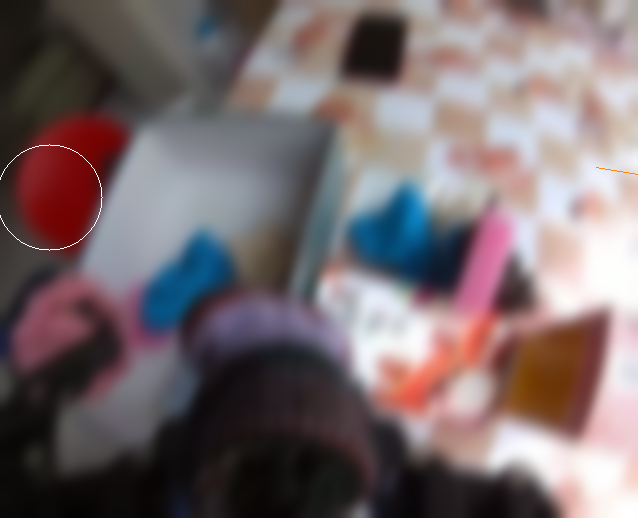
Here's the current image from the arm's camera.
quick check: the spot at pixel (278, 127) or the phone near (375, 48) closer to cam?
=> The spot at pixel (278, 127).
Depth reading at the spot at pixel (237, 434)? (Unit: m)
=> Around 0.061 m.
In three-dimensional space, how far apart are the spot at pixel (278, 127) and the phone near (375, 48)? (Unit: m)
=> It's about 0.233 m.
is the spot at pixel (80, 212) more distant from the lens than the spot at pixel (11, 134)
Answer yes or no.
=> no
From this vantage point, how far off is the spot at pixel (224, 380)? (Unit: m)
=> The spot at pixel (224, 380) sits about 0.081 m away.
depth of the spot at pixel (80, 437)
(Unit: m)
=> Depth: 0.871 m.
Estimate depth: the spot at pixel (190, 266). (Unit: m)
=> The spot at pixel (190, 266) sits about 0.288 m away.
